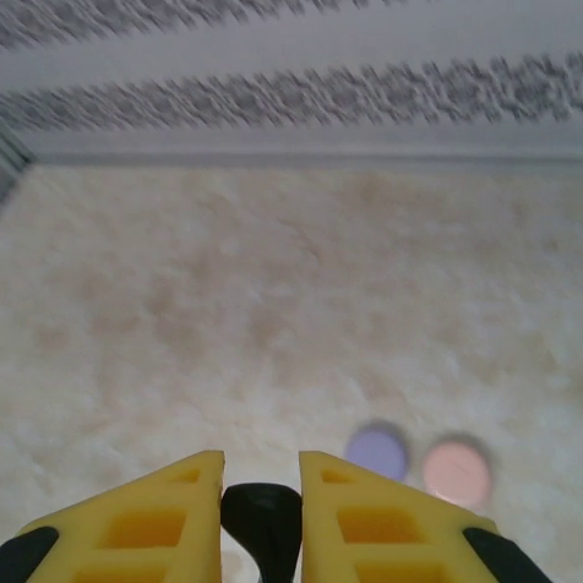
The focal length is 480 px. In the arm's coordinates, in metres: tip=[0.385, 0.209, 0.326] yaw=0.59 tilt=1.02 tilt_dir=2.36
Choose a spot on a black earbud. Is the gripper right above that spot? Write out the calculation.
Black earbud: pixel (262, 519)
Spot straight below the gripper: (263, 476)
Offset right in the image ≈ -0.001 m
Offset up in the image ≈ -0.007 m
Image right, in the arm's axes = (cos(yaw), sin(yaw)) = (cos(0.59), sin(0.59)) = (0.831, 0.556)
Image up, in the arm's axes = (-sin(yaw), cos(yaw)) = (-0.556, 0.831)
Move = offset right × image right + offset up × image up = -0.001 × (0.831, 0.556) + (-0.007) × (-0.556, 0.831) = (0.003, -0.006) m
New position = tip + move = (0.385, 0.209) + (0.003, -0.006) = (0.388, 0.203) m
Length of the move = √(0.003² + (-0.006)²) = 0.007 m
Lined up (within 0.02 m)? 0.007 < 0.02, so yes
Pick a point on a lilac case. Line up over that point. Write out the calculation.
Lilac case: pixel (376, 451)
Spot straight below the gripper: (263, 476)
Offset right in the image ≈ -0.003 m
Offset up in the image ≈ 0.072 m
Image right, in the arm's axes = (cos(yaw), sin(yaw)) = (cos(0.59), sin(0.59)) = (0.831, 0.556)
Image up, in the arm's axes = (-sin(yaw), cos(yaw)) = (-0.556, 0.831)
Move = offset right × image right + offset up × image up = -0.003 × (0.831, 0.556) + 0.072 × (-0.556, 0.831) = (-0.043, 0.058) m
New position = tip + move = (0.385, 0.209) + (-0.043, 0.058) = (0.342, 0.267) m
Length of the move = √((-0.043)² + 0.058²) = 0.072 m
Lined up before moving (within 0.02 m)? 0.072 ≥ 0.02, so no
